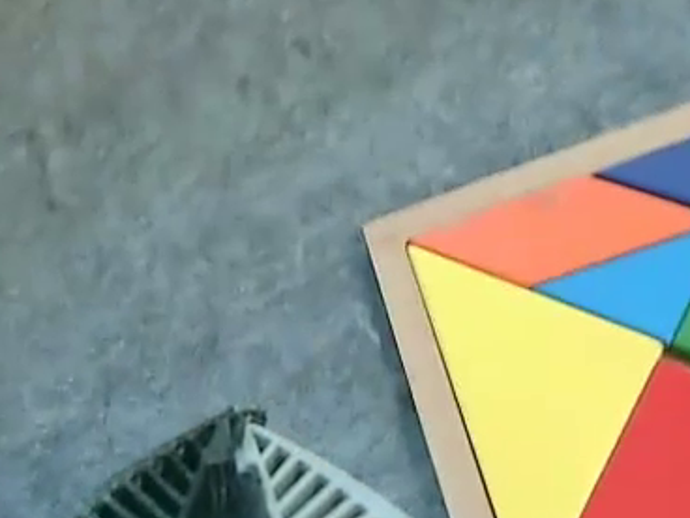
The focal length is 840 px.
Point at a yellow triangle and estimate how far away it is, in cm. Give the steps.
Position in the image: (546, 376)
Endpoints: (468, 428), (652, 365)
Apparent size = √((652 − 468)² + (428 − 365)²) = 194 px
Actual size ≈ 4.5 cm
Distance = focal length × actual size / apparent size = 840 × 4.5 / 194 = 19.5 cm
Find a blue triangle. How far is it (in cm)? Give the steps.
Position in the image: (645, 288)
Endpoints: (630, 254), (658, 338)
Apparent size = √((658 − 630)² + (338 − 254)²) = 89 px
Actual size ≈ 2.2 cm
Distance = focal length × actual size / apparent size = 840 × 2.2 / 89 = 20.8 cm
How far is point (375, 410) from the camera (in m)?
0.232
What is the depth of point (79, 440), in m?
0.264
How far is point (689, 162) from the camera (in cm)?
21.4
